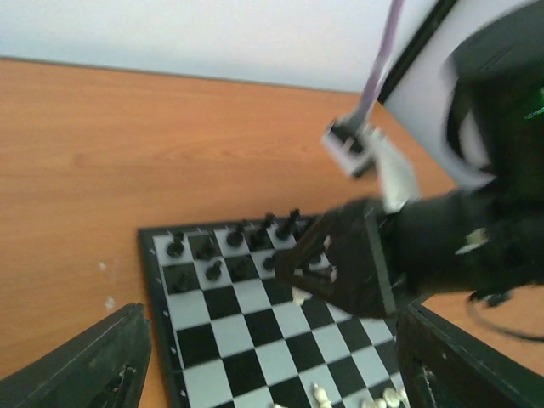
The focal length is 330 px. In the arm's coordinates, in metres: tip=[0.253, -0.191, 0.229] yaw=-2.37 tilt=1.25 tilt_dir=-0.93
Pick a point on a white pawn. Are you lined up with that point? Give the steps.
White pawn: at (320, 394)
Going straight down, the gripper lands: below the image
Gap right in the image ≈ 0.118 m
Gap up in the image ≈ 0.044 m
Image right, in the arm's axes = (cos(yaw), sin(yaw)) = (cos(-2.37), sin(-2.37)) = (-0.717, -0.697)
Image up, in the arm's axes = (-sin(yaw), cos(yaw)) = (0.697, -0.717)
Move = gap right × image right + gap up × image up = 0.118 × (-0.717, -0.697) + 0.044 × (0.697, -0.717) = (-0.054, -0.114) m
Target = tip + move = (0.253, -0.191) + (-0.054, -0.114) = (0.199, -0.305) m
Length of the move = √((-0.054)² + (-0.114)²) = 0.126 m
Lined up (within 0.02 m)? 0.126 ≥ 0.02, so no
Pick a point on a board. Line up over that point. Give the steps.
Board: at (240, 348)
Going straight down, the gripper lands: below the image
Gap right in the image ≈ 0.048 m
Gap up in the image ≈ 0.075 m
Image right, in the arm's axes = (cos(yaw), sin(yaw)) = (cos(-2.37), sin(-2.37)) = (-0.717, -0.697)
Image up, in the arm's axes = (-sin(yaw), cos(yaw)) = (0.697, -0.717)
Move = gap right × image right + gap up × image up = 0.048 × (-0.717, -0.697) + 0.075 × (0.697, -0.717) = (0.018, -0.087) m
Target = tip + move = (0.253, -0.191) + (0.018, -0.087) = (0.271, -0.278) m
Length of the move = √(0.018² + (-0.087)²) = 0.089 m
Lined up already (within 0.02 m)? 0.089 ≥ 0.02, so no
